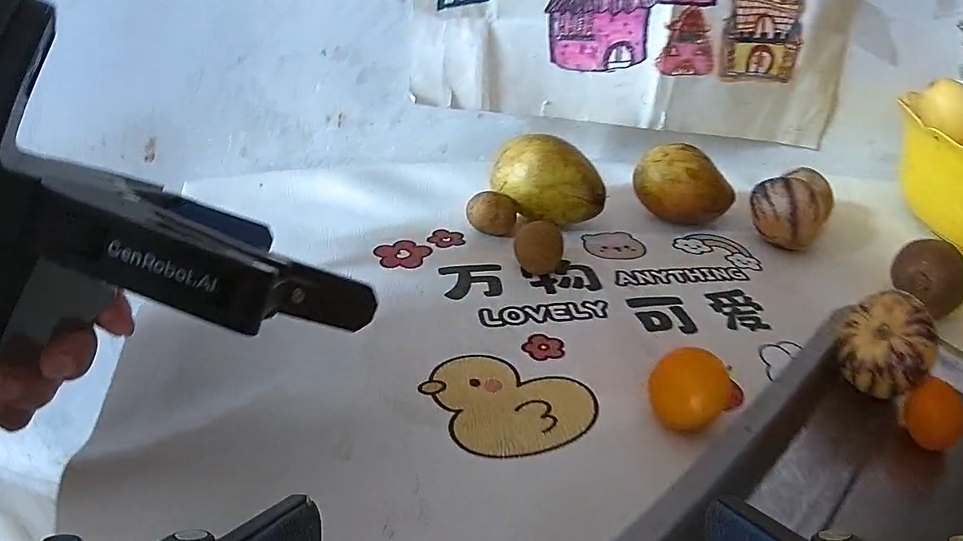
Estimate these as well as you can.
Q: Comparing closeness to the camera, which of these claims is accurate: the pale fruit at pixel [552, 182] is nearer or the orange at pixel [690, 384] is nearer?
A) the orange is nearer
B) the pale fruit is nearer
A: A) the orange is nearer
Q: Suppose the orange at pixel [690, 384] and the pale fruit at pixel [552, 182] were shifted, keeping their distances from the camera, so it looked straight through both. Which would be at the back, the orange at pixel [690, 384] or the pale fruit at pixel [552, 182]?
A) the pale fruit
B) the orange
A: A) the pale fruit
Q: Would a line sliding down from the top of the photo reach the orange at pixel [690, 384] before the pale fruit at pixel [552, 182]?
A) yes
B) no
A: B) no
